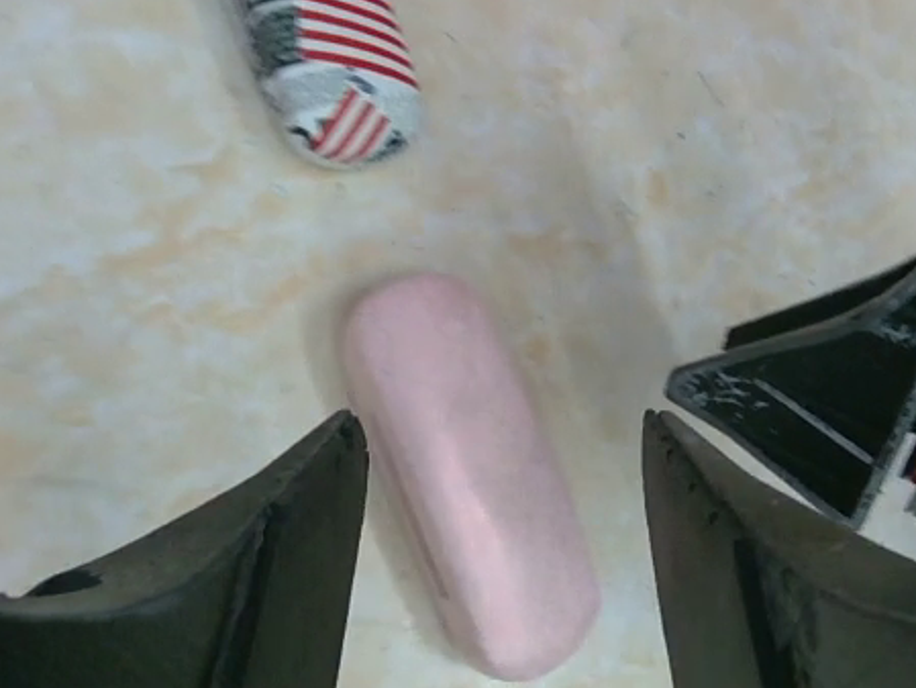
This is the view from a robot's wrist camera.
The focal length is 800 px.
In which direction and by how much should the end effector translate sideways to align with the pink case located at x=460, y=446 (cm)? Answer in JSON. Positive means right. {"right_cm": -1.6}
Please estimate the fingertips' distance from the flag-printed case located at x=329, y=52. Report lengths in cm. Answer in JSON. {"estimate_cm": 20.9}
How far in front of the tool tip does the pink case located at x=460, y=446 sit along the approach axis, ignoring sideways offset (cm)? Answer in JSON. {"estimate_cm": 7.4}
